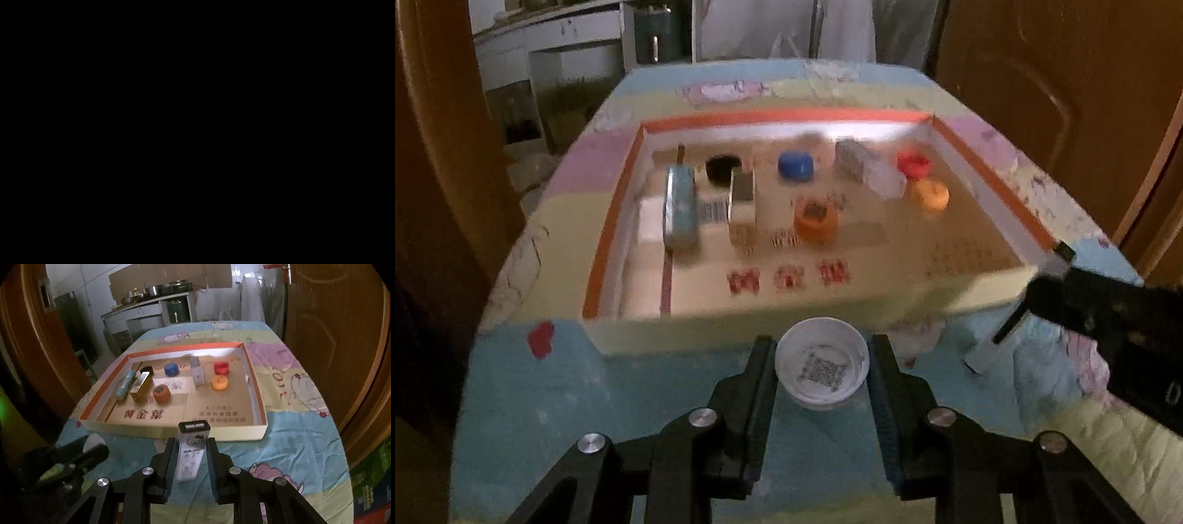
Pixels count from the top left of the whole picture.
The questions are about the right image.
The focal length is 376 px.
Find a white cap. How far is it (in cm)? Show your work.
Location: (822, 363)
Edges: (788, 395), (855, 328)
Span in pixels = √((855 - 788)² + (395 - 328)²) = 95 px
True span ≈ 3.0 cm
Depth = focal length · true span / span in pixels = 376 · 3.0 / 95 = 11.9 cm
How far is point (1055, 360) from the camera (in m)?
0.197
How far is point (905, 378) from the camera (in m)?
0.096
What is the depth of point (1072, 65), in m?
0.557
